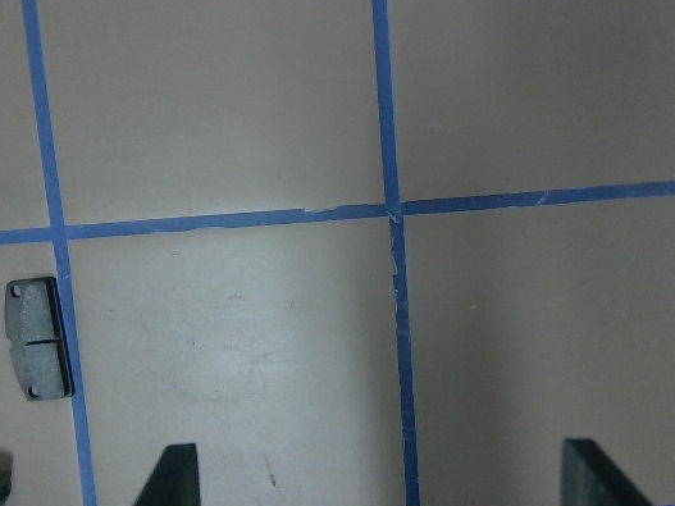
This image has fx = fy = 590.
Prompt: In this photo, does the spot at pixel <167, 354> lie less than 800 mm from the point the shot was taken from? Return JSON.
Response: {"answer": true}

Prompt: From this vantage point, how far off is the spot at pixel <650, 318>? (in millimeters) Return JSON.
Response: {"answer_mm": 428}

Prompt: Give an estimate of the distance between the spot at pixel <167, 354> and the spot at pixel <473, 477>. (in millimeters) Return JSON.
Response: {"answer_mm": 243}

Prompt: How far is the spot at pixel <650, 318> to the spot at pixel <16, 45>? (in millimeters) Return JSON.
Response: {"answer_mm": 486}

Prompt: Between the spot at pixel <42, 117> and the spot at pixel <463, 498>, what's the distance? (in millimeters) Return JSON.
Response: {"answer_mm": 410}

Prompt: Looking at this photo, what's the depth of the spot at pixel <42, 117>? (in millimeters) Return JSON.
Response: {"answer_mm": 413}

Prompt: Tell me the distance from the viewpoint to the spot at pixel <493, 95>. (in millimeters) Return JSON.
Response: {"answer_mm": 409}

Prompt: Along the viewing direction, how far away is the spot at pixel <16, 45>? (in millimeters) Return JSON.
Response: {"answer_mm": 406}

